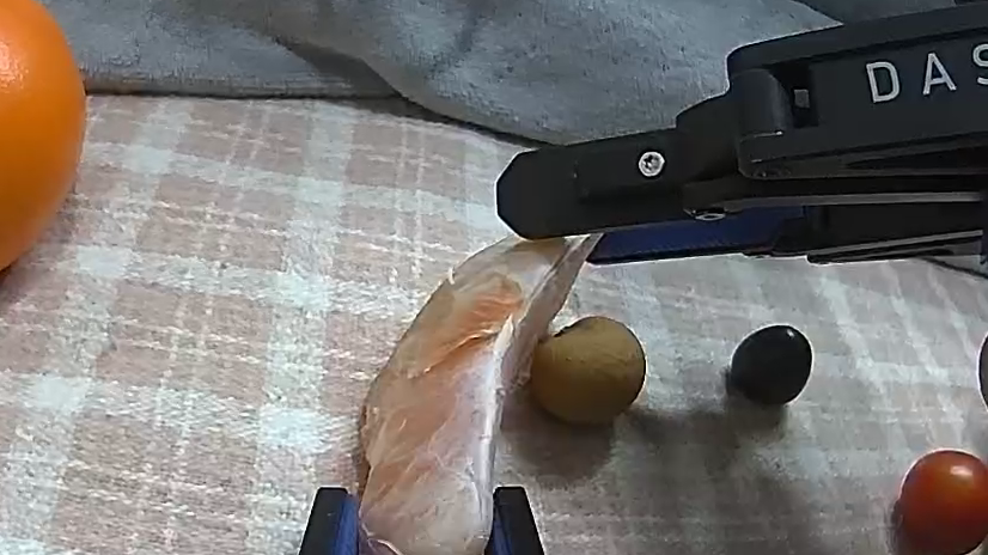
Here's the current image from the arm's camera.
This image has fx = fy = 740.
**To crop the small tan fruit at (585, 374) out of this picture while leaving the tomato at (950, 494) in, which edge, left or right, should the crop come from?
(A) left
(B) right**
(A) left

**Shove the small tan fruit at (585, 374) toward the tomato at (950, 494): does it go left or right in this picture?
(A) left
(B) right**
(B) right

